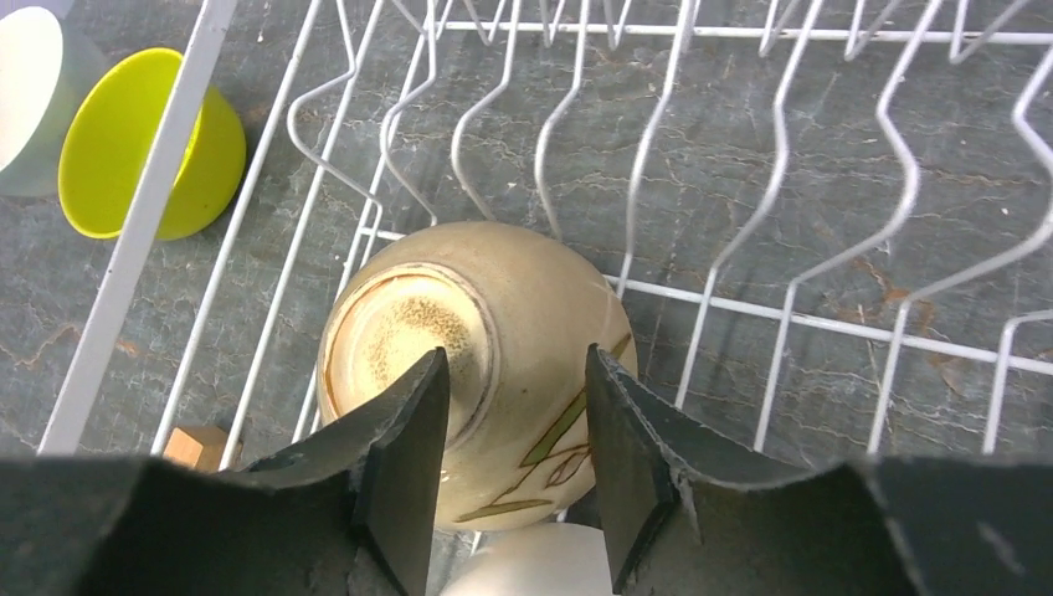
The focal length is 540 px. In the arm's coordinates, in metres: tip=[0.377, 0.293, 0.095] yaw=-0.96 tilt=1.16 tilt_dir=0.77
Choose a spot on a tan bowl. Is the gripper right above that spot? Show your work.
Tan bowl: pixel (477, 288)
Where the gripper would land: (518, 360)
Gap right in the image ~ -0.012 m
Gap up in the image ~ 0.021 m
Image right, in the arm's axes = (cos(yaw), sin(yaw)) = (cos(-0.96), sin(-0.96)) = (0.574, -0.819)
Image up, in the arm's axes = (-sin(yaw), cos(yaw)) = (0.819, 0.574)
Move = gap right * image right + gap up * image up = -0.012 * (0.574, -0.819) + 0.021 * (0.819, 0.574) = (0.010, 0.022) m
Target = tip + move = (0.377, 0.293) + (0.010, 0.022) = (0.387, 0.315) m
Length of the move = sqrt(0.010**2 + 0.022**2) = 0.024 m
Lined up (within 0.02 m)? 0.024 >= 0.02, so no
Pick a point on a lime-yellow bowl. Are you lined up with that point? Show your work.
Lime-yellow bowl: pixel (107, 143)
Where the gripper would land: (518, 360)
Gap right in the image ~ -0.289 m
Gap up in the image ~ 0.151 m
Image right, in the arm's axes = (cos(yaw), sin(yaw)) = (cos(-0.96), sin(-0.96)) = (0.574, -0.819)
Image up, in the arm's axes = (-sin(yaw), cos(yaw)) = (0.819, 0.574)
Move = gap right * image right + gap up * image up = -0.289 * (0.574, -0.819) + 0.151 * (0.819, 0.574) = (-0.042, 0.323) m
Target = tip + move = (0.377, 0.293) + (-0.042, 0.323) = (0.335, 0.616) m
Length of the move = sqrt((-0.042)**2 + 0.323**2) = 0.326 m
Lined up (within 0.02 m)? 0.326 >= 0.02, so no
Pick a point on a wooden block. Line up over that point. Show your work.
Wooden block: pixel (195, 446)
Where the gripper would land: (518, 360)
Gap right in the image ~ -0.196 m
Gap up in the image ~ -0.027 m
Image right, in the arm's axes = (cos(yaw), sin(yaw)) = (cos(-0.96), sin(-0.96)) = (0.574, -0.819)
Image up, in the arm's axes = (-sin(yaw), cos(yaw)) = (0.819, 0.574)
Move = gap right * image right + gap up * image up = -0.196 * (0.574, -0.819) + (-0.027) * (0.819, 0.574) = (-0.135, 0.145) m
Target = tip + move = (0.377, 0.293) + (-0.135, 0.145) = (0.242, 0.438) m
Length of the move = sqrt((-0.135)**2 + 0.145**2) = 0.198 m
Lined up before moving (within 0.02 m)? 0.198 >= 0.02, so no
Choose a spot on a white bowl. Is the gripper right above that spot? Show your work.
White bowl: pixel (52, 62)
Where the gripper would land: (518, 360)
Gap right in the image ~ -0.301 m
Gap up in the image ~ 0.190 m
Image right, in the arm's axes = (cos(yaw), sin(yaw)) = (cos(-0.96), sin(-0.96)) = (0.574, -0.819)
Image up, in the arm's axes = (-sin(yaw), cos(yaw)) = (0.819, 0.574)
Move = gap right * image right + gap up * image up = -0.301 * (0.574, -0.819) + 0.190 * (0.819, 0.574) = (-0.017, 0.356) m
Target = tip + move = (0.377, 0.293) + (-0.017, 0.356) = (0.360, 0.649) m
Length of the move = sqrt((-0.017)**2 + 0.356**2) = 0.356 m
Lined up (within 0.02 m)? 0.356 >= 0.02, so no
